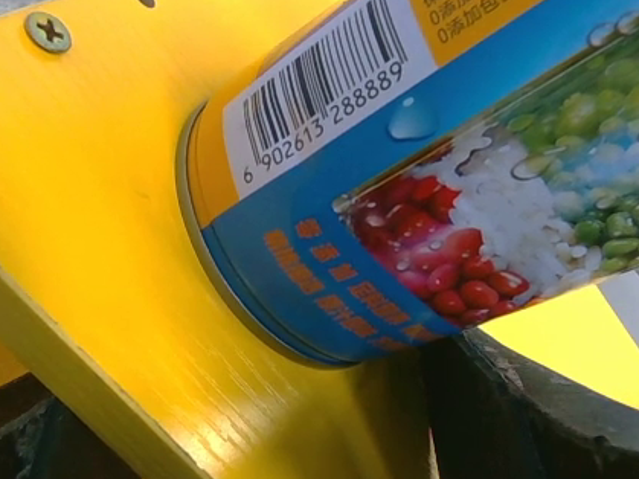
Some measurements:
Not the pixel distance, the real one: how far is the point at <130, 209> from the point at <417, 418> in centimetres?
~8 centimeters
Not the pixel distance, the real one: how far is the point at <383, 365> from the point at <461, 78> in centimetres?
~7 centimeters
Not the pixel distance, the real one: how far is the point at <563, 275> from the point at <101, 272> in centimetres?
~7 centimeters
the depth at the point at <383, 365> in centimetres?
~13 centimeters
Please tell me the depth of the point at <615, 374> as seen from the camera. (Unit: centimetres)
~27 centimeters
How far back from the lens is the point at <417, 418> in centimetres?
~13 centimeters
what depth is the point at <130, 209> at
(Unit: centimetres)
~9 centimeters
